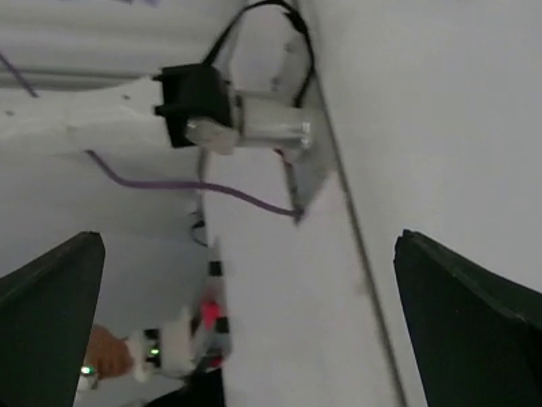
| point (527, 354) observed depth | 3.2 inches |
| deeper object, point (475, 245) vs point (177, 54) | point (177, 54) |
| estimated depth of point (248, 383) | 33.9 inches |
